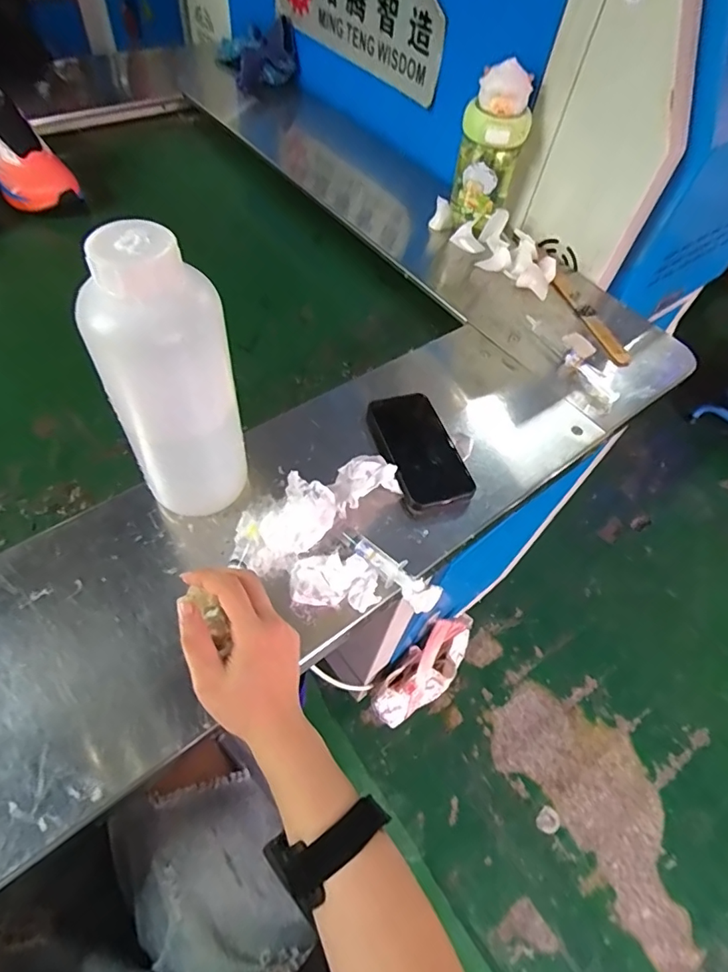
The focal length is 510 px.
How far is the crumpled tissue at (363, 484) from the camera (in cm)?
50.5
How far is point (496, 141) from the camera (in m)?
0.713
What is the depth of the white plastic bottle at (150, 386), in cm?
39.5
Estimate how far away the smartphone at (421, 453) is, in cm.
55.5
